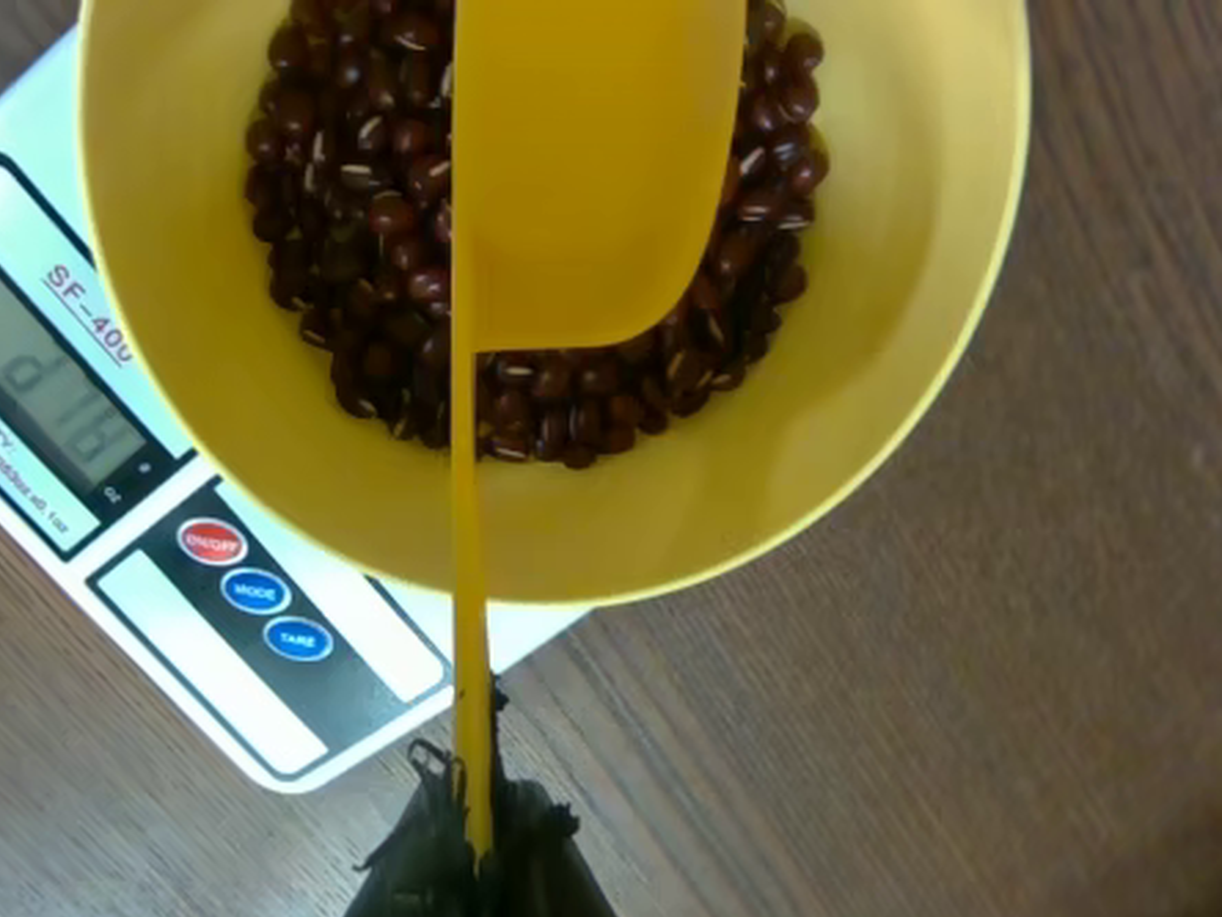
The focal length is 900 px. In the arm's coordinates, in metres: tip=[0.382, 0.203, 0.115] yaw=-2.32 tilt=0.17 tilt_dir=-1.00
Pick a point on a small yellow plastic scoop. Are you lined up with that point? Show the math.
Small yellow plastic scoop: at (595, 100)
Going straight down, the gripper lands at: (474, 506)
Gap right in the picture ≈ 0.018 m
Gap up in the picture ≈ 0.081 m
Picture right, in the arm's axes = (cos(yaw), sin(yaw)) = (cos(-2.32), sin(-2.32)) = (-0.681, -0.732)
Picture up, in the arm's axes = (-sin(yaw), cos(yaw)) = (0.732, -0.681)
Move = gap right × picture right + gap up × picture up = 0.018 × (-0.681, -0.732) + 0.081 × (0.732, -0.681) = (0.047, -0.068) m
Target = tip + move = (0.382, 0.203) + (0.047, -0.068) = (0.429, 0.135) m
Distance to move = √(0.047² + (-0.068)²) = 0.083 m
Lined up (within 0.02 m)? 0.083 ≥ 0.02, so no
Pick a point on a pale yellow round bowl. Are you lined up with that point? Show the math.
Pale yellow round bowl: at (620, 532)
Going straight down, the gripper lands at: (474, 506)
Gap right in the picture ≈ 0.022 m
Gap up in the picture ≈ 0.015 m, ignoring height (the point only appears below the landing spot because of the viewpoint)
Picture right, in the arm's axes = (cos(yaw), sin(yaw)) = (cos(-2.32), sin(-2.32)) = (-0.681, -0.732)
Picture up, in the arm's axes = (-sin(yaw), cos(yaw)) = (0.732, -0.681)
Move = gap right × picture right + gap up × picture up = 0.022 × (-0.681, -0.732) + 0.015 × (0.732, -0.681) = (-0.004, -0.026) m
Target = tip + move = (0.382, 0.203) + (-0.004, -0.026) = (0.378, 0.177) m
Distance to move = √((-0.004)² + (-0.026)²) = 0.026 m
Lined up (within 0.02 m)? 0.026 ≥ 0.02, so no
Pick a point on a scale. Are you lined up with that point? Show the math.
Scale: at (295, 648)
Going straight down, the gripper lands at: (474, 506)
Gap right in the picture ≈ -0.041 m
Gap up in the picture ≈ -0.028 m
Picture right, in the arm's axes = (cos(yaw), sin(yaw)) = (cos(-2.32), sin(-2.32)) = (-0.681, -0.732)
Picture up, in the arm's axes = (-sin(yaw), cos(yaw)) = (0.732, -0.681)
Move = gap right × picture right + gap up × picture up = -0.041 × (-0.681, -0.732) + (-0.028) × (0.732, -0.681) = (0.007, 0.049) m
Target = tip + move = (0.382, 0.203) + (0.007, 0.049) = (0.389, 0.252) m
Distance to move = √(0.007² + 0.049²) = 0.049 m
Lined up (within 0.02 m)? 0.049 ≥ 0.02, so no
